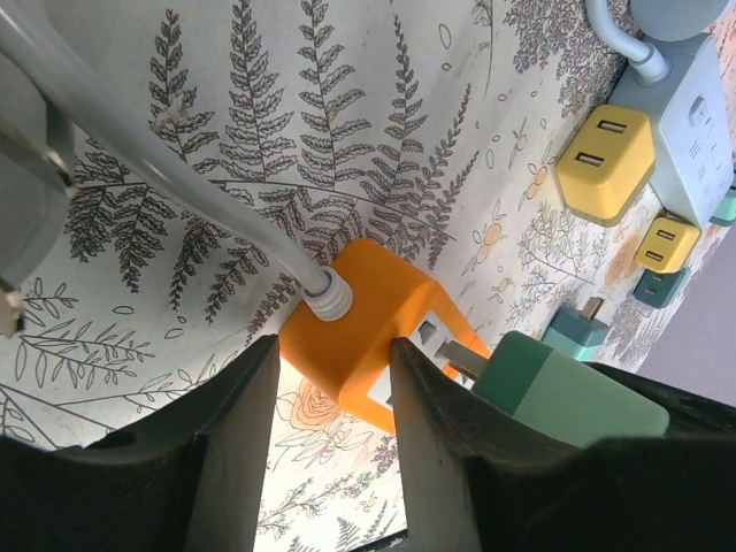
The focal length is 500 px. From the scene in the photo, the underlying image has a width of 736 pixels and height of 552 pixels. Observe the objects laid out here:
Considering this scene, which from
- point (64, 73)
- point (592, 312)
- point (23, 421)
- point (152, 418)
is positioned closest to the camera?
point (64, 73)

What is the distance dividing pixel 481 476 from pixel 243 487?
0.06 meters

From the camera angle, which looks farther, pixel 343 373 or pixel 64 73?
pixel 343 373

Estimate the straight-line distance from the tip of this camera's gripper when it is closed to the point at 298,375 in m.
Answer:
0.03

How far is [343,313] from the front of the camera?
147 mm

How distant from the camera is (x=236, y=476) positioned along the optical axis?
0.09 metres

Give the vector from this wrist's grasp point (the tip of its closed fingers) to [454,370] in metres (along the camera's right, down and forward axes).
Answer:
(0.043, 0.015, 0.039)

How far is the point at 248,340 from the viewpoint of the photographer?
0.493 feet

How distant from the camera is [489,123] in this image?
18.5cm

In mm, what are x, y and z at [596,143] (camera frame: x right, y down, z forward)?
(103, -60, 229)

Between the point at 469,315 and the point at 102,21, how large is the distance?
0.659 ft

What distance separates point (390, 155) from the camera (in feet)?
0.51

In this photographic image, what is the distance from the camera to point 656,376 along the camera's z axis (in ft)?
2.43

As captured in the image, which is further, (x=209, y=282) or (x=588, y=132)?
(x=588, y=132)

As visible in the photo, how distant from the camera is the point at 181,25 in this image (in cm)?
9.7

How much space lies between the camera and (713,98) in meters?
0.26

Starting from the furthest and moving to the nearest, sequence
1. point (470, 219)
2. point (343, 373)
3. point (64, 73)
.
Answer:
point (470, 219) → point (343, 373) → point (64, 73)

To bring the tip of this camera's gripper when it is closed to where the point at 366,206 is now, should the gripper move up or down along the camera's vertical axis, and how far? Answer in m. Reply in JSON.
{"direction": "up", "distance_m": 0.043}

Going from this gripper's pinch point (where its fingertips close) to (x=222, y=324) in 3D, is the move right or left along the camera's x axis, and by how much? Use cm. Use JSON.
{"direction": "left", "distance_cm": 3.2}

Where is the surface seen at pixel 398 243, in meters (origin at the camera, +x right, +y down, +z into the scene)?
(0.011, -0.012, 0.181)

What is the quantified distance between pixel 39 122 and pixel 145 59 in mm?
42

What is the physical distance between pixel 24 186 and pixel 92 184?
0.131 ft

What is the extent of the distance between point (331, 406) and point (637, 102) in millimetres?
194

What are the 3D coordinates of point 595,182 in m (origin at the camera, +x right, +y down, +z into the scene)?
(0.100, -0.041, 0.224)

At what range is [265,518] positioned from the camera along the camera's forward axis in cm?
20.5

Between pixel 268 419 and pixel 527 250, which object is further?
pixel 527 250

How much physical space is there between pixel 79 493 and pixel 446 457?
4.6 cm
